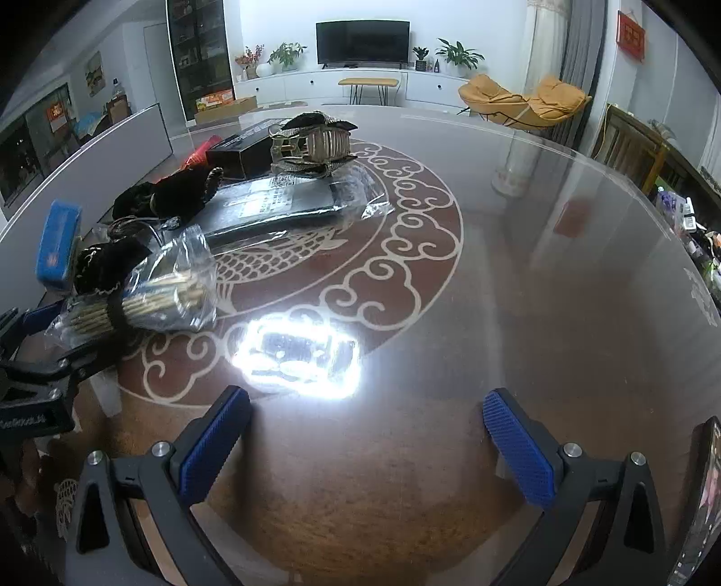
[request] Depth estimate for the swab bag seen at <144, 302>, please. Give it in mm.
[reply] 117
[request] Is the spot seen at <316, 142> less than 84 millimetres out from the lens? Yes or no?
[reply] no
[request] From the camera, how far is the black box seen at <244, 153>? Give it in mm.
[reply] 209
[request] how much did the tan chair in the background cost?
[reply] Can't tell the chair's price from a photo.
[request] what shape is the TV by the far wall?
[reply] The TV is a wide rectangle.
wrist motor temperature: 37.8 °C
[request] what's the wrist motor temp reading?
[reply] 37.8 °C
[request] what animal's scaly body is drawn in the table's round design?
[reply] Fish
